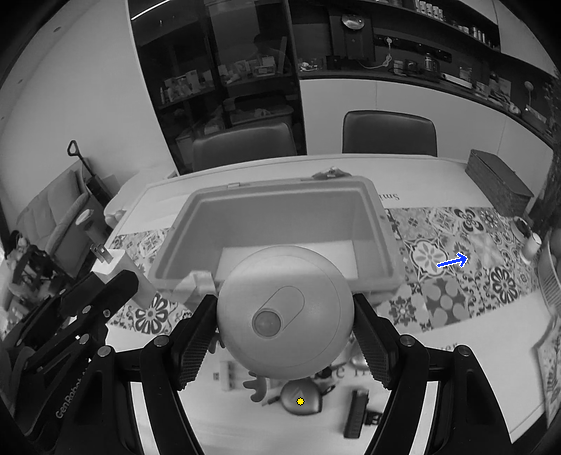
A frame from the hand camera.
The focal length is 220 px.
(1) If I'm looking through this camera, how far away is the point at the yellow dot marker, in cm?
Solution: ~21.4 cm
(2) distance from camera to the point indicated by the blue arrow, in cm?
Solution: ~33.6 cm
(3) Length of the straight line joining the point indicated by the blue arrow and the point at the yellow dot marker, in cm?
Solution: ~41.5 cm
